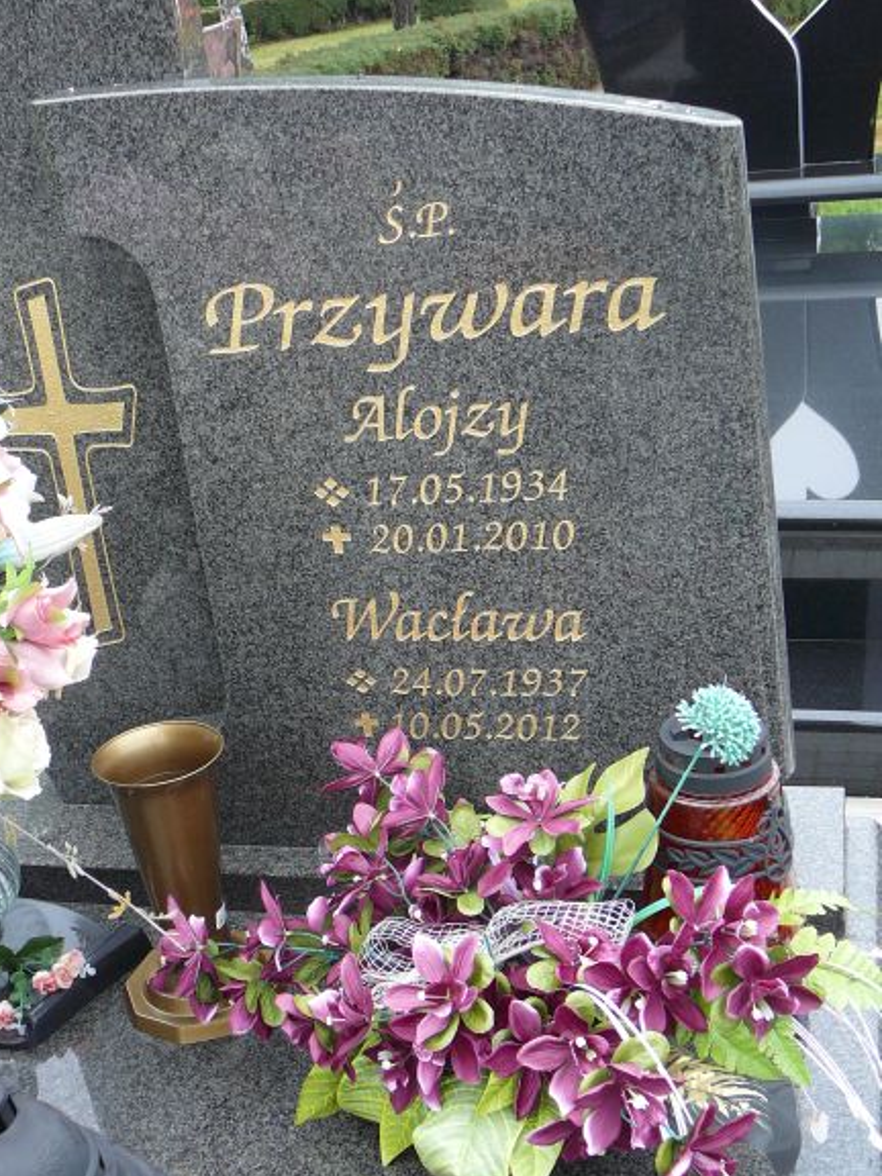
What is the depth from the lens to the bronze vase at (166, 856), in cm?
162.4
